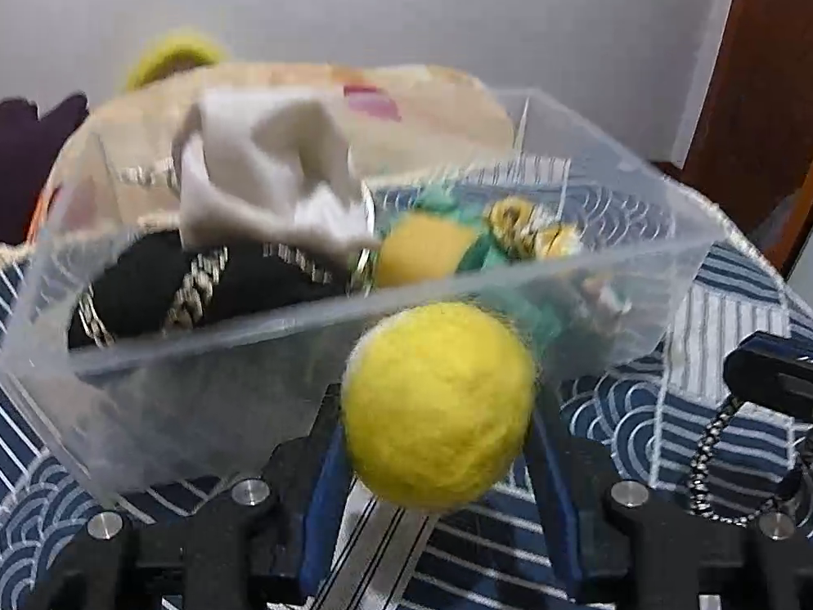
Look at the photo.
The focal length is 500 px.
The yellow felt ball seen at (x=439, y=379) is approximately four centimetres in width.
The yellow felt ball seen at (x=439, y=379) has a depth from the camera of ten centimetres.
By my estimate, the white cloth seen at (x=262, y=162) is thirteen centimetres from the camera.
The distance separating the yellow felt ball seen at (x=439, y=379) and the white cloth seen at (x=262, y=162) is roughly eight centimetres.
